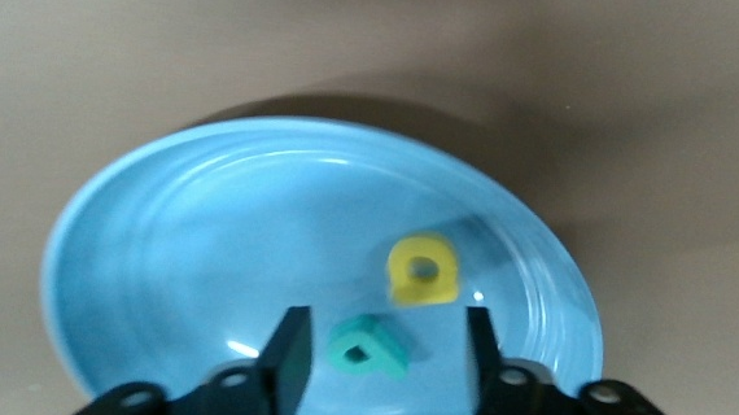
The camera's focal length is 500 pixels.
<question>The blue plate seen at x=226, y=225, left of the hand or right of it?
Options: right | left</question>
<answer>left</answer>
<question>Along the gripper's axis, how far is the blue plate ahead of the jaws?
Options: 19 mm | 9 mm</question>
<answer>19 mm</answer>
